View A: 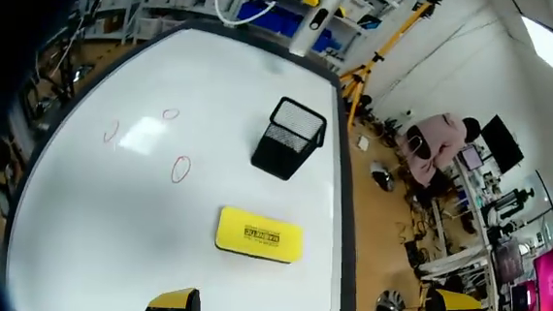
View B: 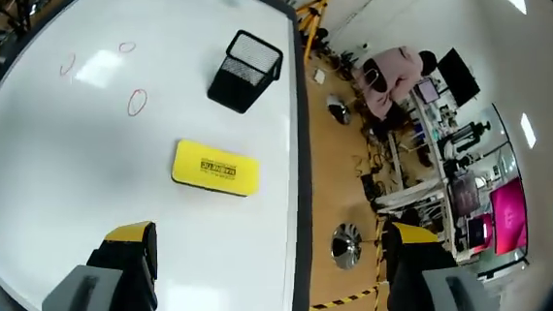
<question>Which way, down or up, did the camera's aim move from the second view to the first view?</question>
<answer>Up.</answer>
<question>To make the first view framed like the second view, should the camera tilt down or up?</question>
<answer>Down.</answer>
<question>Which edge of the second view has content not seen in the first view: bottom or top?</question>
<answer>Bottom.</answer>
